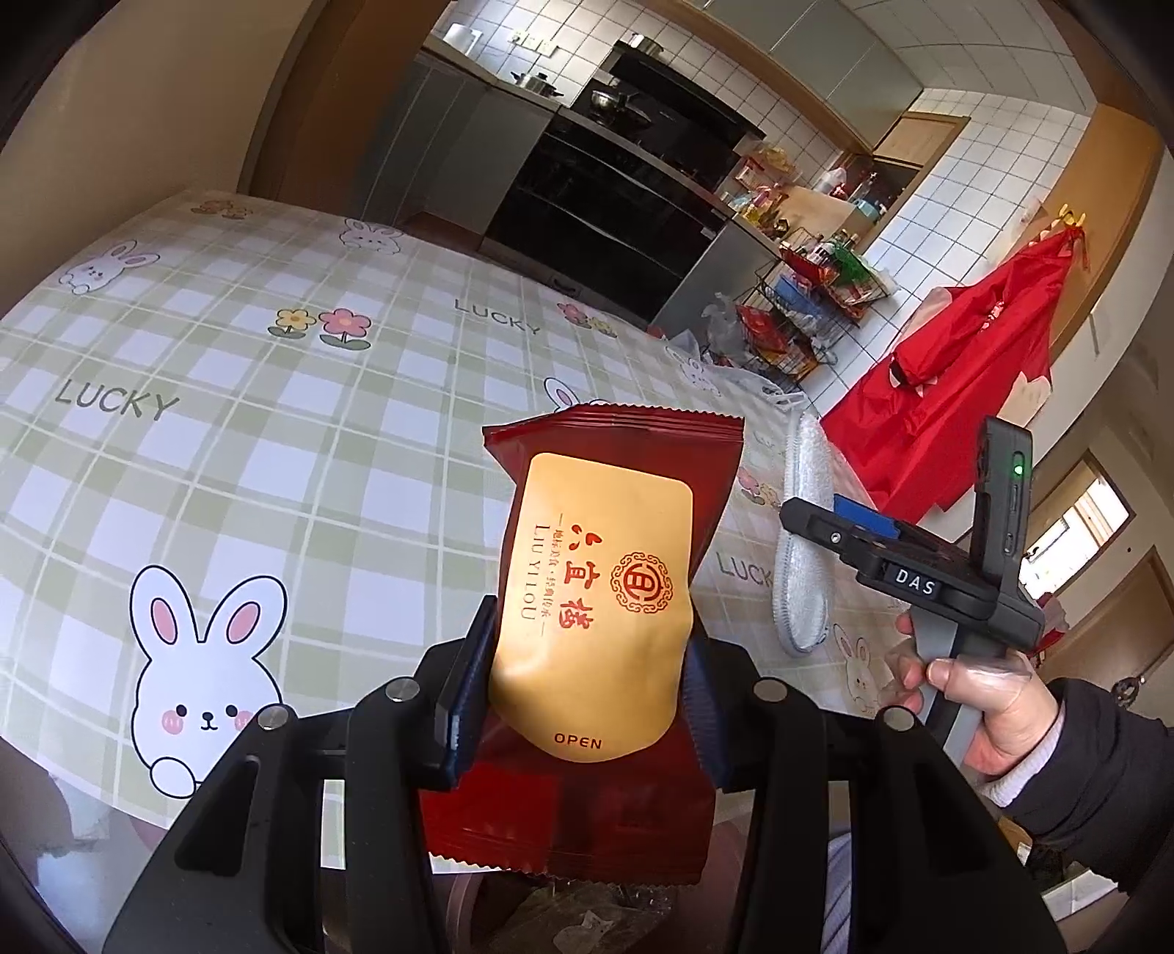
Query: Does the red garment at 910,445 have to move farther from or closer to the camera to get to the dark red snack packet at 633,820? Answer in JSON.
Result: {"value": "closer"}
Query: Someone wants to drag the red garment at 910,445 to the dark red snack packet. Do they drag it right or left in the picture? Answer in JSON.
Result: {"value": "left"}
Query: If the red garment at 910,445 is the reference, is the yellow label closer to the camera or farther away? Answer in JSON.
Result: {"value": "closer"}
Query: Which way across the photo must the yellow label be dragged so that it reaches the red garment at 910,445? Answer right or left. Answer in JSON.
Result: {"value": "right"}
Query: In the robot's view, is the yellow label wider than 3 cm? Answer in JSON.
Result: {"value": true}
Query: If you start at the red garment at 910,445 and move toward the dark red snack packet in the picture, do you go down or up? Answer in JSON.
Result: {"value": "down"}
Query: can you tell me if the red garment at 910,445 is down or up from the yellow label in the picture? Answer in JSON.
Result: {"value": "up"}
